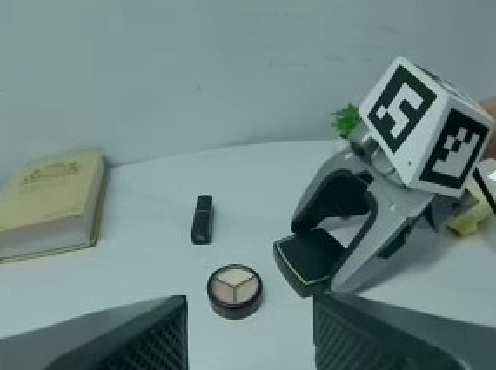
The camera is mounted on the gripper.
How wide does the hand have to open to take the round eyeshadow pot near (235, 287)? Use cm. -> About 4.7 centimetres.
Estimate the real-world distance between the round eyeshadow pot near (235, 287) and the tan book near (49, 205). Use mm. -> About 245 millimetres.
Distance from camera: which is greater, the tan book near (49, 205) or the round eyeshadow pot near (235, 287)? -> The tan book.
